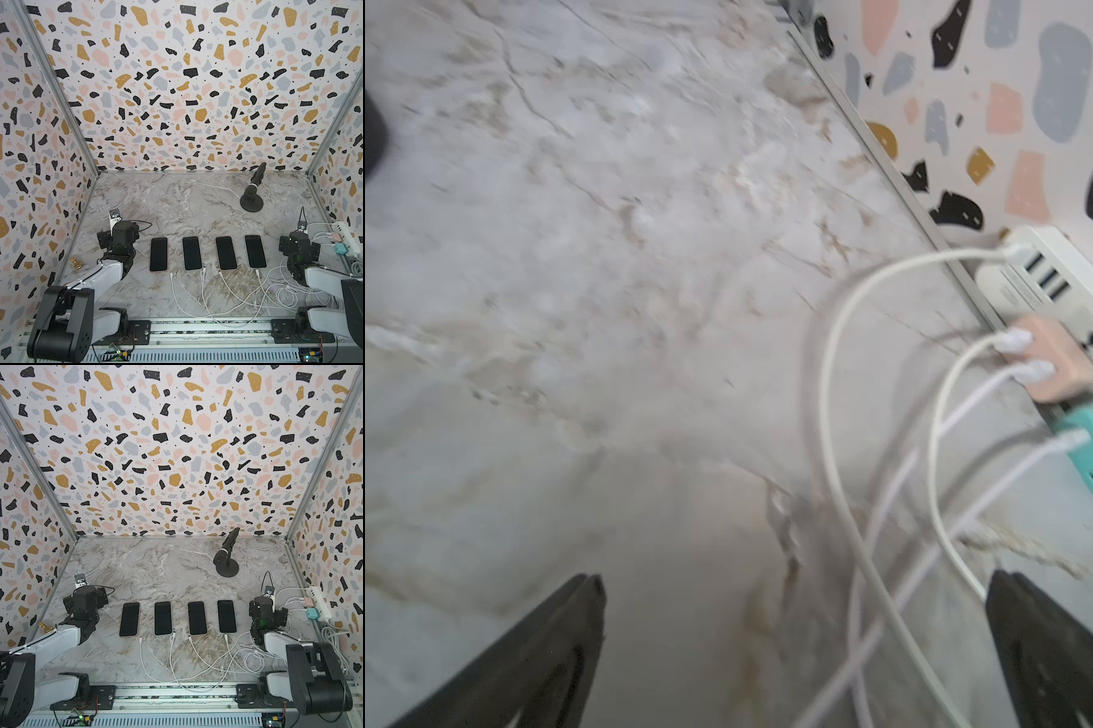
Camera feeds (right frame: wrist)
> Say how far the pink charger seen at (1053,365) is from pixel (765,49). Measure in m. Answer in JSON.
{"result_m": 0.301}
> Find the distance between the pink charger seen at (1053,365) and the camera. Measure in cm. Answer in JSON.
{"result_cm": 17.5}
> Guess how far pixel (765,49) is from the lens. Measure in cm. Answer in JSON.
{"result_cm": 32.0}
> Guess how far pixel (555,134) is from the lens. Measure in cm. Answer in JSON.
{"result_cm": 23.5}
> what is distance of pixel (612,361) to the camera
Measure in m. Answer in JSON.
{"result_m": 0.174}
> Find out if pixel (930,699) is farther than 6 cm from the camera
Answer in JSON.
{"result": true}
